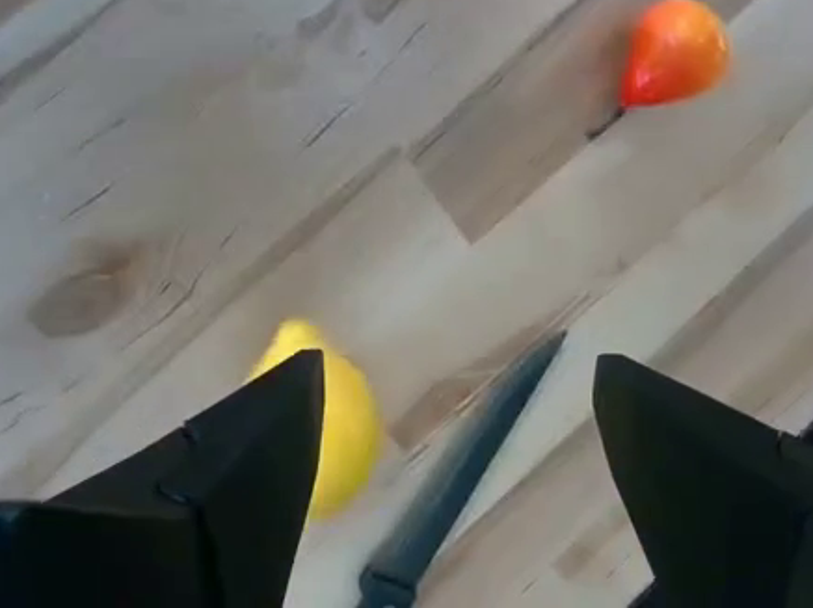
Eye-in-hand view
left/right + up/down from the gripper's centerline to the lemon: 0.9 inches to the left / 2.6 inches down.
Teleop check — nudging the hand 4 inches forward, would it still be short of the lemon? No.
